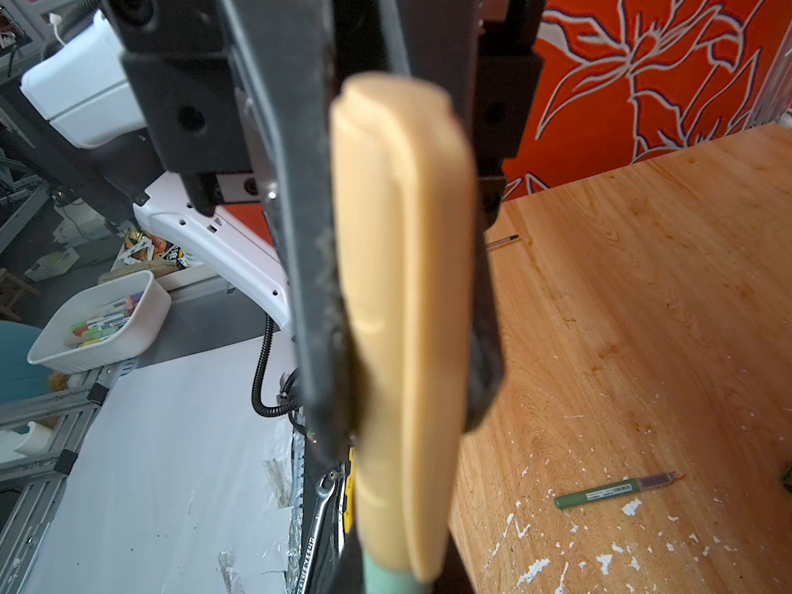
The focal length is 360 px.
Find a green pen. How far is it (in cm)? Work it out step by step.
Pixel: (631, 486)
Endpoints: (555, 503), (683, 474)
Size in the image = √((683 − 555)² + (503 − 474)²) = 131 px
Actual size ≈ 12.6 cm
Distance from the camera = focal length × actual size ÷ size in the image = 360 × 12.6 ÷ 131 = 34.6 cm
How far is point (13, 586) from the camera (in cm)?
46.5
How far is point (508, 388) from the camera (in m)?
0.451
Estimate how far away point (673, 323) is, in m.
0.446
